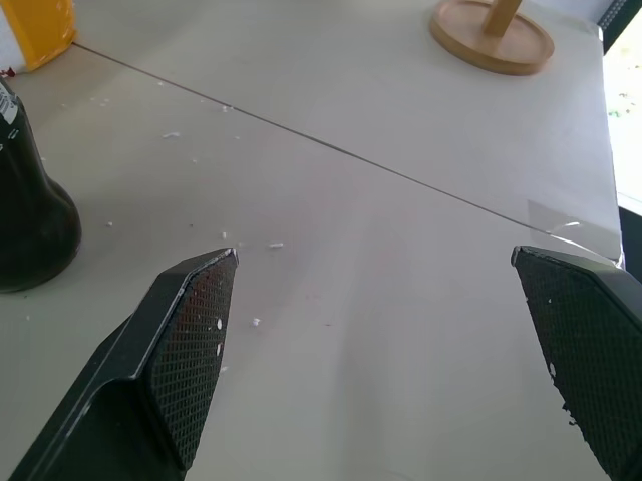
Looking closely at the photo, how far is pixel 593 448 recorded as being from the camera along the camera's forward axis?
6.9cm

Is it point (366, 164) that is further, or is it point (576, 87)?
point (576, 87)

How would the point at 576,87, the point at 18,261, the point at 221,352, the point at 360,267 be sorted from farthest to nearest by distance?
the point at 576,87
the point at 360,267
the point at 18,261
the point at 221,352

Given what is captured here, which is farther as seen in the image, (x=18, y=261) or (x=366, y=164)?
(x=366, y=164)

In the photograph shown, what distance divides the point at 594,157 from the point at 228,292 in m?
0.39

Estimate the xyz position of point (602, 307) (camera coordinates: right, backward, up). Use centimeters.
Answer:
(4.9, -6.7, -1.2)

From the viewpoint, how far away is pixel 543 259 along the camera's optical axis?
88 mm

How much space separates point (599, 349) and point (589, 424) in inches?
0.57

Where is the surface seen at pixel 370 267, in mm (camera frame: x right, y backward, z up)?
(30, -231, -16)

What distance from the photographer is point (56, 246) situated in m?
0.18

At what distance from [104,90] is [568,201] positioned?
1.180ft

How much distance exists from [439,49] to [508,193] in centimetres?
20.4

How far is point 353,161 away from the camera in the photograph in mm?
285

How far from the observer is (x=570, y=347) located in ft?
0.25

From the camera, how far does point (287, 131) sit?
28.8cm

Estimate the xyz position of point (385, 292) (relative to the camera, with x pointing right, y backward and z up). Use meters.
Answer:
(0.037, -0.221, -0.030)

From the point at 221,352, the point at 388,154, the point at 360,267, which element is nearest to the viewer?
the point at 221,352

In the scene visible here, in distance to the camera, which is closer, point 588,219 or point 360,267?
point 360,267

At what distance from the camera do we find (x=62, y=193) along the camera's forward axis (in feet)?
0.65

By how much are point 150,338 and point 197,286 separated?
1.6cm

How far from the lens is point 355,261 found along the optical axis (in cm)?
23.1

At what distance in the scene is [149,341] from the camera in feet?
0.20

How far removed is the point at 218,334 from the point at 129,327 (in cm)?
2.3
